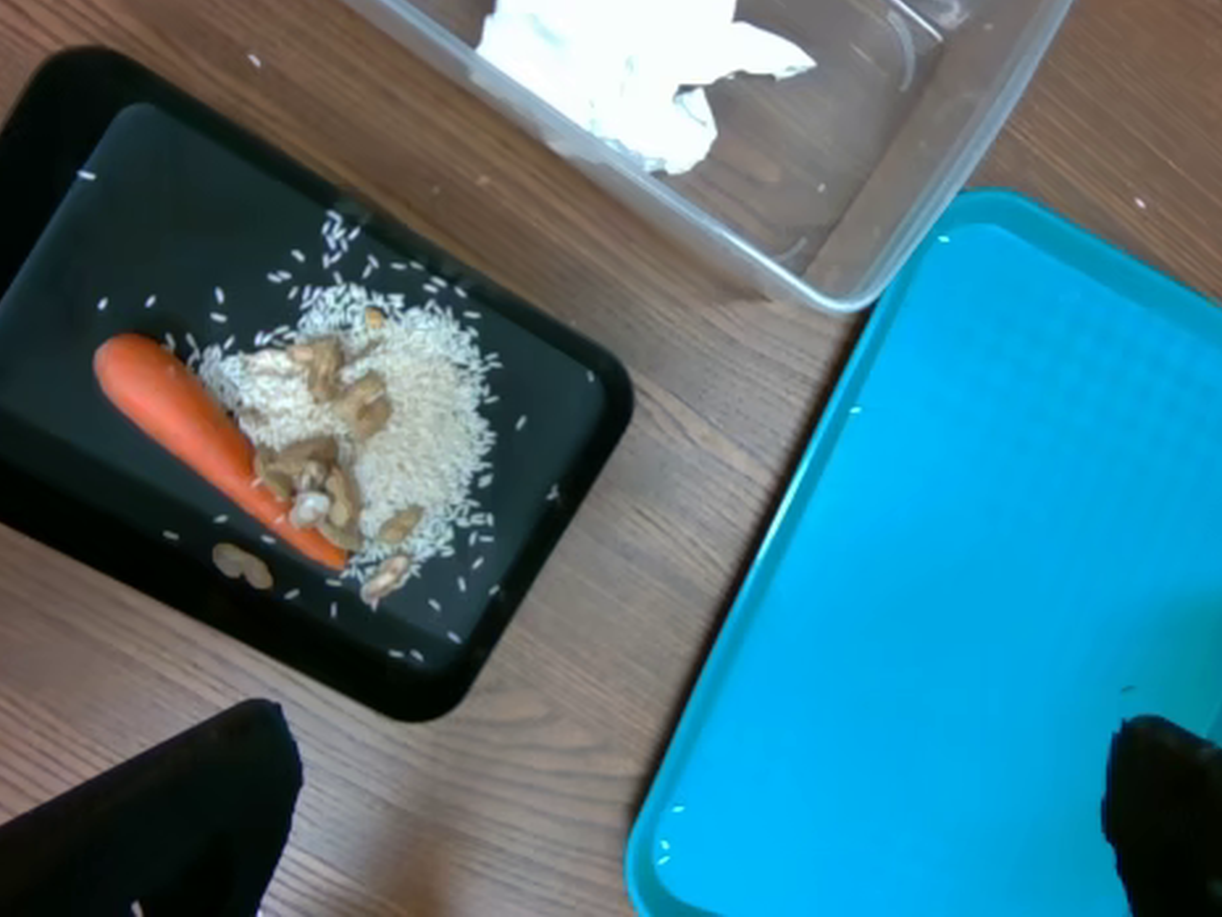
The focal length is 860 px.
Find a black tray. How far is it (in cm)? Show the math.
Pixel: (127, 206)
Edges: (127, 579), (358, 200)
Span in pixels = sqrt((358 - 127)^2 + (579 - 200)^2) = 444 px
Real span: about 19.9 cm
Depth = focal length * real span / span in pixels = 860 * 19.9 / 444 = 38.5 cm
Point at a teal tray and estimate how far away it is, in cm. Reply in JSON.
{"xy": [1089, 471], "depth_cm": 45.8}
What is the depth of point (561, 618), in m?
0.418
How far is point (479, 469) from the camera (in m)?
0.402
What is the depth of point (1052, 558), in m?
0.458
